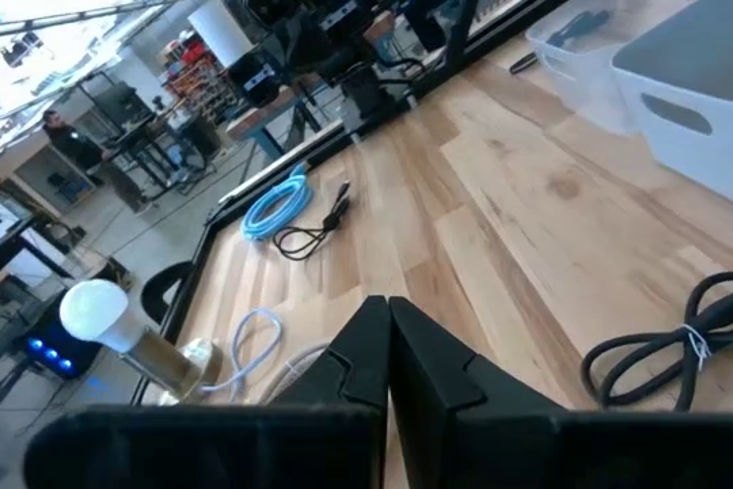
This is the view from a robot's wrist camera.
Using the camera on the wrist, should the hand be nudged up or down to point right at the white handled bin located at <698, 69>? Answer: I'd say up.
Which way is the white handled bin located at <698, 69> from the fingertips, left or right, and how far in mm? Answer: 238 millimeters to the right to line up with the white handled bin located at <698, 69>.
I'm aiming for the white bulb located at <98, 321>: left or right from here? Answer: For the white bulb located at <98, 321>, it's left.
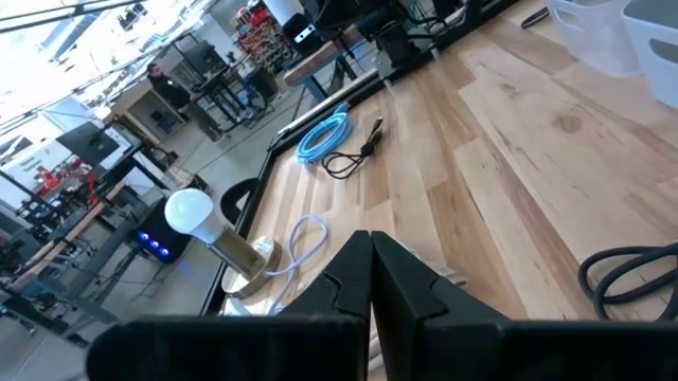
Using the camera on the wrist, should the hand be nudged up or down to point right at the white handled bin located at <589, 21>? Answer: I'd say up.
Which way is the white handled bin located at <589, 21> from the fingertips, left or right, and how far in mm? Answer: 221 millimeters to the right to line up with the white handled bin located at <589, 21>.
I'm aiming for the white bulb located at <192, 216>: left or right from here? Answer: For the white bulb located at <192, 216>, it's left.
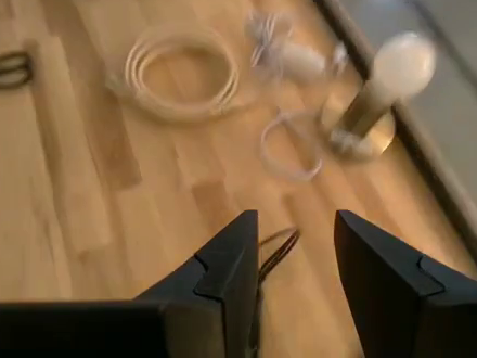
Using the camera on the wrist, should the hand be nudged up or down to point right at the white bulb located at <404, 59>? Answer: I'd say up.
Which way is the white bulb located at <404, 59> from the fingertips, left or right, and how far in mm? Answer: 118 millimeters to the right to line up with the white bulb located at <404, 59>.
